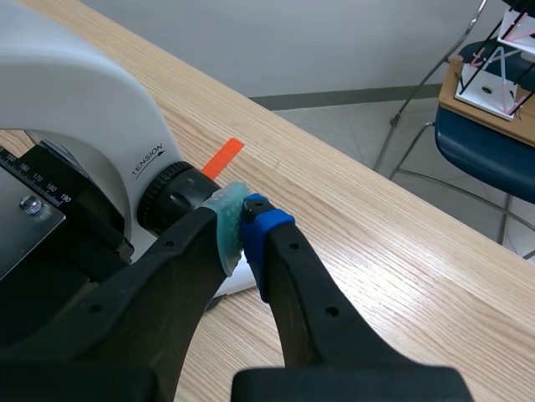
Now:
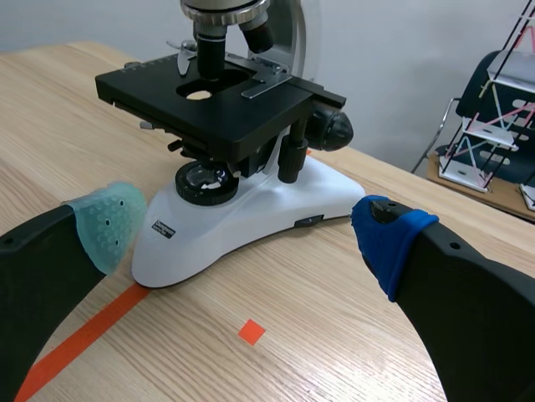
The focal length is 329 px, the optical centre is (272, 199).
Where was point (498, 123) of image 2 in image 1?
out of view
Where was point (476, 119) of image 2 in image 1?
[526, 15]
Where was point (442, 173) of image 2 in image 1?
[460, 93]
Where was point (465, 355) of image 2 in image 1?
on the gripper
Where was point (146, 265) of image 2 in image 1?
out of view
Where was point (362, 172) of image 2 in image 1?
[309, 180]
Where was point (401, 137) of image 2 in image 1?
[422, 27]
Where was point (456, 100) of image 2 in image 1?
out of view
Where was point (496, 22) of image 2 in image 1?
out of view
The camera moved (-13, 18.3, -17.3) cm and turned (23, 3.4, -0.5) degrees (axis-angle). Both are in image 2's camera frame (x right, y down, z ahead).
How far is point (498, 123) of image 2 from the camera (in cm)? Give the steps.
In image 1: out of view, so can't triangulate
Estimated depth ≈ 113.9 cm
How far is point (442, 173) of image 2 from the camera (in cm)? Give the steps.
In image 1: (460, 93)
Lens distortion: small
Corrected for the turn = (460, 93) rotated by (-23, -3.4, 0.5) degrees = (428, 231)
Disparity in y = 231 - 173 = 58 px
Pixels from centre = 231 - 199 = 32 px
Depth = (focal length * move down - pixels from centre * move ahead) / disparity = (329 * 18.3 - 32 * (-17.3)) / 58 = (6020.7 - (-553.6)) / 58 = 6574.3 / 58 = 113.4 cm
